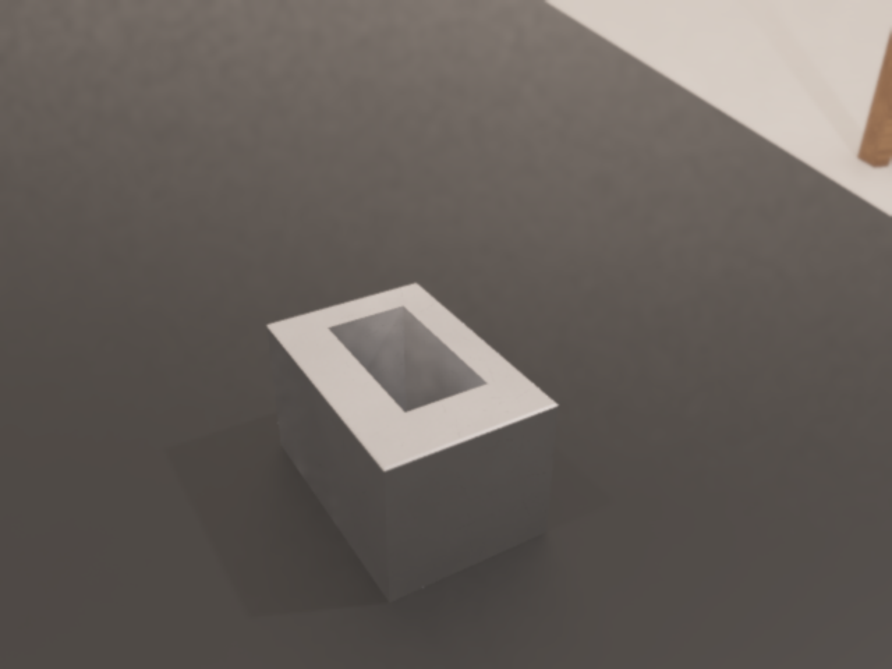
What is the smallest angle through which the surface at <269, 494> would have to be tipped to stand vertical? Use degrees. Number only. 90
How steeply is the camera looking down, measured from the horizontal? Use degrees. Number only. 32
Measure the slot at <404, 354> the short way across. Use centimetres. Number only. 2.5
